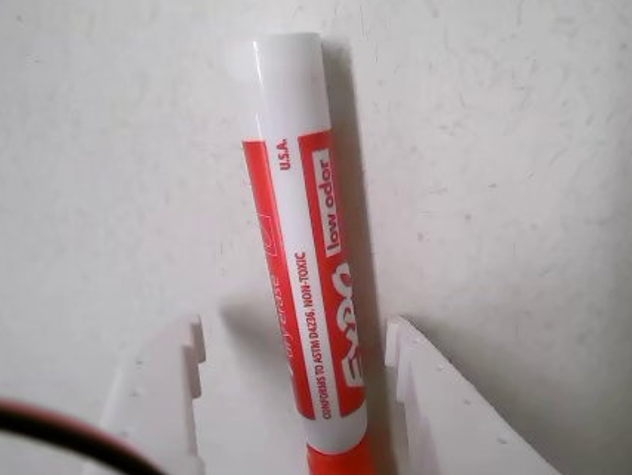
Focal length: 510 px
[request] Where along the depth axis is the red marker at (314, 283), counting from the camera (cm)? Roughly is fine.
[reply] The camera is separated from the red marker at (314, 283) by 10 cm.
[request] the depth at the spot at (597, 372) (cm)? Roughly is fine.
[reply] The spot at (597, 372) appears at a camera distance of 11 cm.
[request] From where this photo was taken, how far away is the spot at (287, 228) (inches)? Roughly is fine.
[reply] The depth of the spot at (287, 228) is 4 in.
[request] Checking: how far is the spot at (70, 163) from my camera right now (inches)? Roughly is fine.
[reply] The camera sees the spot at (70, 163) at a depth of 5 in.
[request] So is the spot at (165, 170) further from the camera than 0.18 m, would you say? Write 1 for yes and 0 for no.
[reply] 0
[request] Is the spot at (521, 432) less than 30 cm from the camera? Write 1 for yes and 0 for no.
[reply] 1
